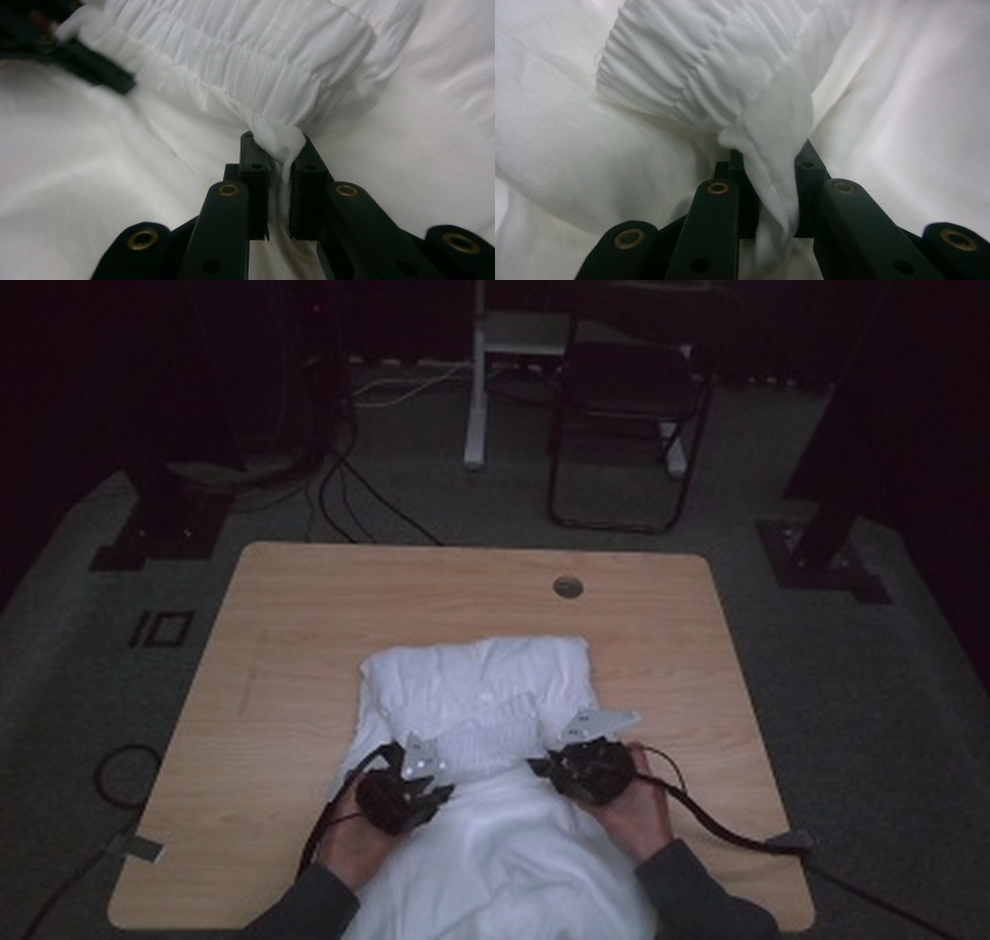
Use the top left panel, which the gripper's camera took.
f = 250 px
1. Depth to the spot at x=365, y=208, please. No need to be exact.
~0.06 meters.
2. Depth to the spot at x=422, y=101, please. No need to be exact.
~0.16 meters.
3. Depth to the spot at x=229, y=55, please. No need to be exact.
~0.11 meters.
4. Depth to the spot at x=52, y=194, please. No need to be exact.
~0.14 meters.
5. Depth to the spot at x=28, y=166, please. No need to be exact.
~0.15 meters.
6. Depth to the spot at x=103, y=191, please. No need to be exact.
~0.13 meters.
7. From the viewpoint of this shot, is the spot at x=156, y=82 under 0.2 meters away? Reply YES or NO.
YES.
